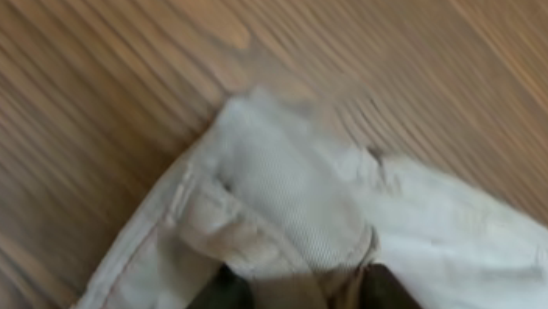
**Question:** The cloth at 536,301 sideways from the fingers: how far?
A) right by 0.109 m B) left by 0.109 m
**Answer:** A)

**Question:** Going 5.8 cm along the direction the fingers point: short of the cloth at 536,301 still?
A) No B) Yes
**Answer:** B)

